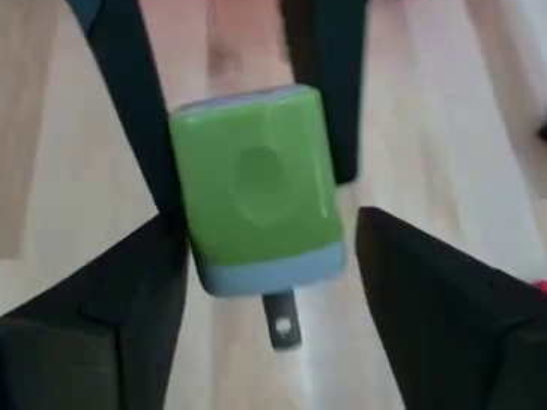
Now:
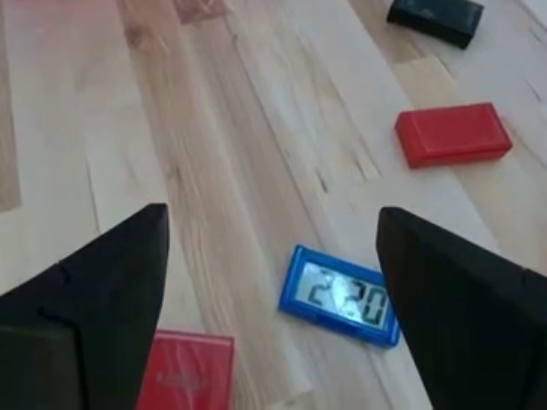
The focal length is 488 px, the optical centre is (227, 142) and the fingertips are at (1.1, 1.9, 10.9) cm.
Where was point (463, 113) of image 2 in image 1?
out of view
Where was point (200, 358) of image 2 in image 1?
out of view
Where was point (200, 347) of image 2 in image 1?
out of view
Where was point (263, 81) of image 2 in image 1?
[366, 176]
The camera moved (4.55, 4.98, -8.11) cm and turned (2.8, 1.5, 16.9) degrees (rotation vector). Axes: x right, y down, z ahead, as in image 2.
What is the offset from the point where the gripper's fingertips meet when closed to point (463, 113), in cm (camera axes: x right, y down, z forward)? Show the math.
Same point in image 1: out of view, so can't triangulate
Depth by eye ≈ 30.7 cm
Right of the camera = (x - centre x) × depth / focal length = (463 - 227) × 30.7 / 488 = 14.8 cm
Down from the camera = (y - centre y) × depth / focal length = (113 - 142) × 30.7 / 488 = -1.8 cm
From the fingertips = (right, down, depth) - fingertips = (14.8, -1.8, 30.7) - (1.1, 1.9, 10.9) = (13.7, -3.7, 19.8) cm
If I closed now, would that point be between the fingertips? no
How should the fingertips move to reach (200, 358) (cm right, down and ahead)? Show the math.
Same point in image 1: out of view, so can't triangulate
Depth by eye ≈ 22.4 cm
Right of the camera = (x - centre x) × depth / focal length = (200 - 227) × 22.4 / 488 = -1.2 cm
Down from the camera = (y - centre y) × depth / focal length = (358 - 142) × 22.4 / 488 = 9.9 cm
From the fingertips = (right, down, depth) - fingertips = (-1.2, 9.9, 22.4) - (1.1, 1.9, 10.9) = (-2.3, 8.0, 11.5) cm
If I closed now, would that point be between the fingertips? no
